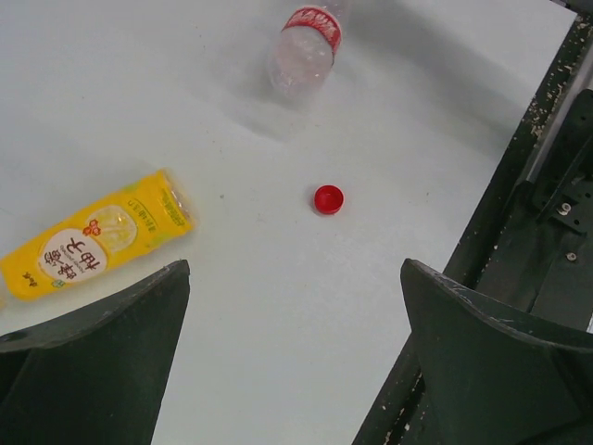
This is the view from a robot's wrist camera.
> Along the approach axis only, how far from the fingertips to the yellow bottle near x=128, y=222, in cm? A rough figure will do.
13cm
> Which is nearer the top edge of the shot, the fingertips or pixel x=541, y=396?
the fingertips
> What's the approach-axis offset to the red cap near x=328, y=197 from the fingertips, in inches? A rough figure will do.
8in
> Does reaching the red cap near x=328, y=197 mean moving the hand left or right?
right
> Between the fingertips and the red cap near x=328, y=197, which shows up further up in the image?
the red cap near x=328, y=197
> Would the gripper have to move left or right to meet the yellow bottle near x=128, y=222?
left
